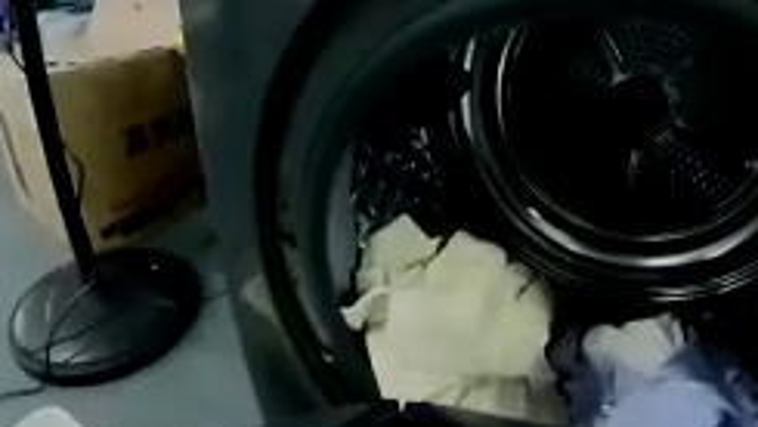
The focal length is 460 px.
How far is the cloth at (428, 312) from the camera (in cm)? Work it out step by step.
True span ~ 14.3 cm
Endpoints: (355, 301), (548, 332)
Span in pixels = sqrt((548 - 355)**2 + (332 - 301)**2) = 195 px
Distance from the camera = focal length * true span / span in pixels = 460 * 14.3 / 195 = 33.7 cm
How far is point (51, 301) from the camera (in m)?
0.828
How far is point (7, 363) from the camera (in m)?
0.724
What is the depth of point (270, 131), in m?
0.292
